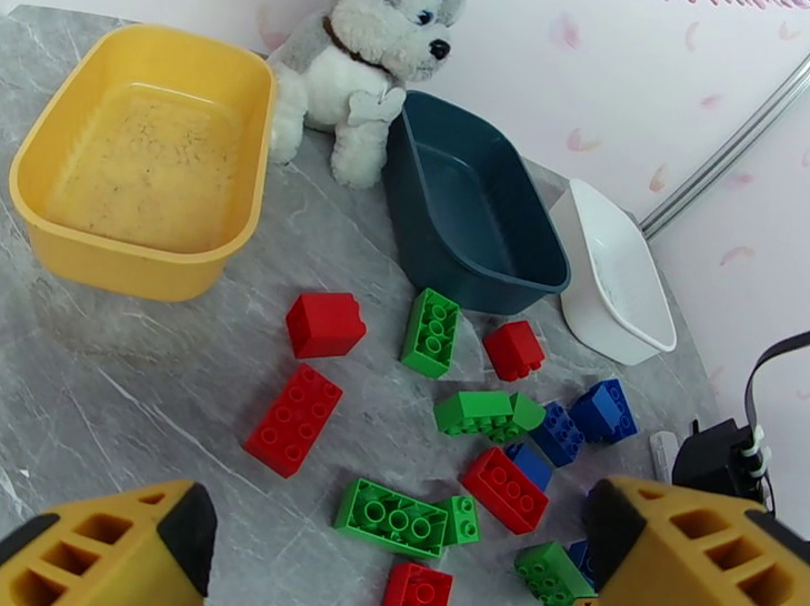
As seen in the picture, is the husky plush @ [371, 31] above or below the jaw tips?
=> above
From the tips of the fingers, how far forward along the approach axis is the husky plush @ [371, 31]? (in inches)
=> 11.6 in
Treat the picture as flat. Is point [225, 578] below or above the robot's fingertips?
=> below
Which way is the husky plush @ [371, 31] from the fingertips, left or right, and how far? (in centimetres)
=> left: 2.4 cm
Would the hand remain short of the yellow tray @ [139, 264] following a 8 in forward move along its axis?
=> nope
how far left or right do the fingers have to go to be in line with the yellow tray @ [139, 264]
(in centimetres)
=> left: 14.0 cm
